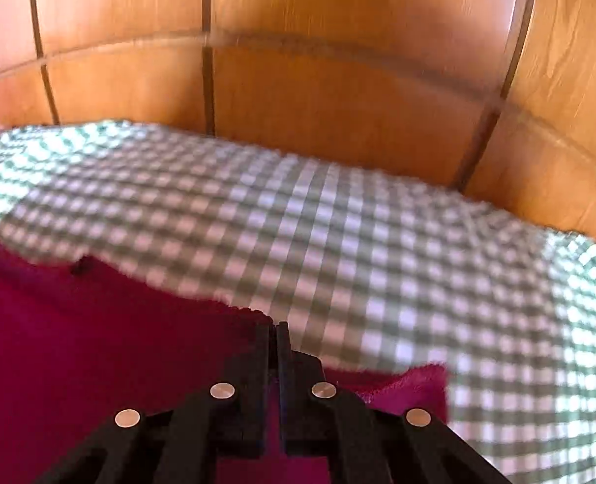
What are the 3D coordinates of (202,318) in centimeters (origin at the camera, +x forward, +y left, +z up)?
(19.0, 6.3, -5.1)

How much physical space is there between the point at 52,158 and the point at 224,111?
272mm

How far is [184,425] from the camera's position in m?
0.058

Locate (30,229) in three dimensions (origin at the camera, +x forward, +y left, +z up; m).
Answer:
(0.236, 0.289, 0.018)

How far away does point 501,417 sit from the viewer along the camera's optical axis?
174 millimetres

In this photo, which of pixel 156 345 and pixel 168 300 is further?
pixel 168 300

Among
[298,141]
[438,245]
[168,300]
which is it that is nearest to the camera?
[168,300]

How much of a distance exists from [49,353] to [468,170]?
0.518 m

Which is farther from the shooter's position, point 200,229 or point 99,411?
point 200,229

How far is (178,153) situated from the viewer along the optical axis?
1.169ft

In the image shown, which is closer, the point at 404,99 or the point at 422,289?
the point at 422,289

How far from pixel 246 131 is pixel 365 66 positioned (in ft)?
0.654

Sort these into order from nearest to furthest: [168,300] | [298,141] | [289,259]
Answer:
1. [168,300]
2. [289,259]
3. [298,141]

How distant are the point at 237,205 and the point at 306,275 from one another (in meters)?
0.100

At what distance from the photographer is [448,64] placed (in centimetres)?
29.8

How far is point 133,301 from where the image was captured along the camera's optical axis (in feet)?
0.626

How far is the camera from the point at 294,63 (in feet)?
1.137

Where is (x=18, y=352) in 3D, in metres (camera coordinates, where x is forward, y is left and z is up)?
(0.133, 0.192, -0.075)

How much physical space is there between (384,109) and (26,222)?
0.462m

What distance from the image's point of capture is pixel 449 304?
0.796 feet

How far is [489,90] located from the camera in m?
0.301

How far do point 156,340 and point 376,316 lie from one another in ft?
0.527

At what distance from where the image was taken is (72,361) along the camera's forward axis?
14.5cm
